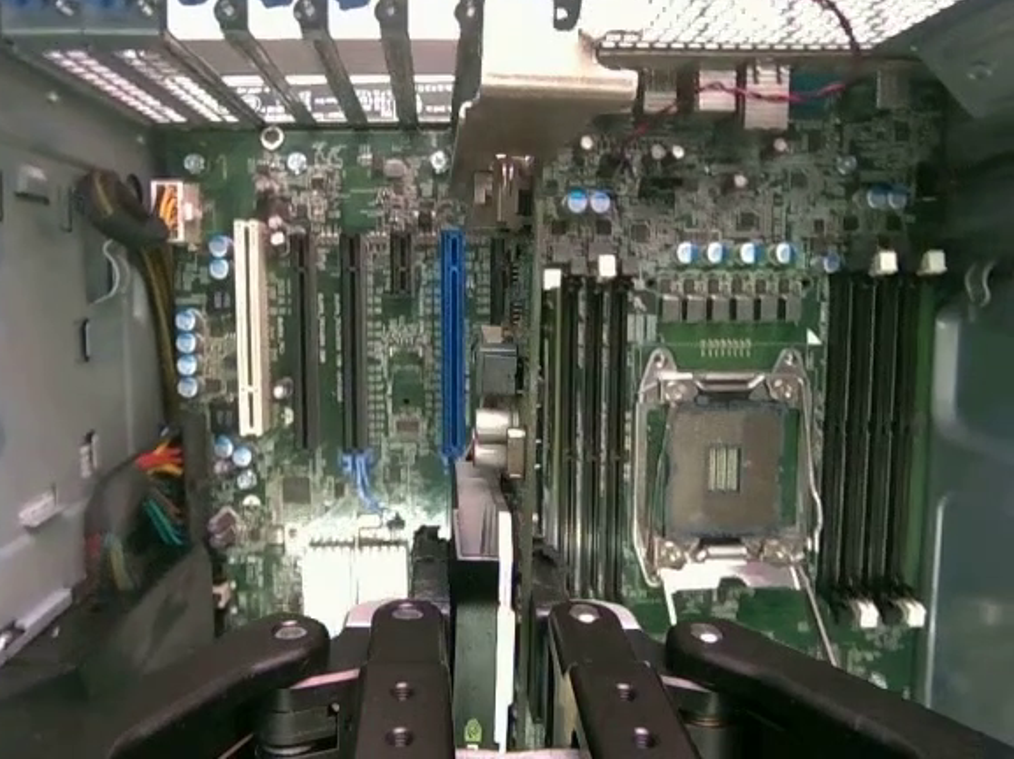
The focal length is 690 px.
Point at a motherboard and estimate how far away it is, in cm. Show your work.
Position in the image: (700, 285)
Endpoints: (178, 388), (927, 388)
Span in the image = 927 - 178 = 749 px
True span ≈ 31.6 cm
Depth = focal length * true span / span in the image = 690 * 31.6 / 749 = 29.1 cm
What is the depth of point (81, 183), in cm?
22.3
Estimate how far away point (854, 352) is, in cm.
29.1
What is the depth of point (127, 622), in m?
0.205
